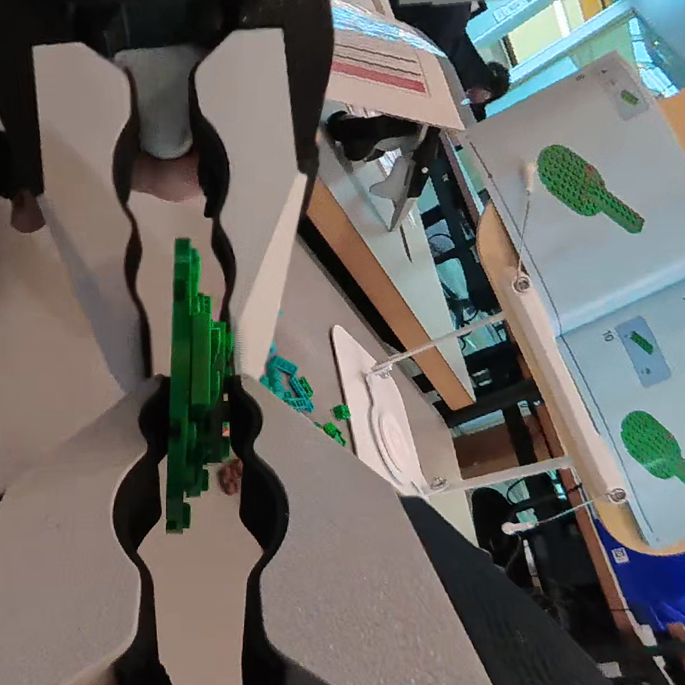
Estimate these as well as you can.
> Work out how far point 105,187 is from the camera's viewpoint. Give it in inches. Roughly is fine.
about 6 inches
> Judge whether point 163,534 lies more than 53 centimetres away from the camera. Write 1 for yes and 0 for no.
0
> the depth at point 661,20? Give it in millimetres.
about 5982 millimetres
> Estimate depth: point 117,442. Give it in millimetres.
about 100 millimetres
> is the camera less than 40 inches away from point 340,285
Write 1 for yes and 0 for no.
1
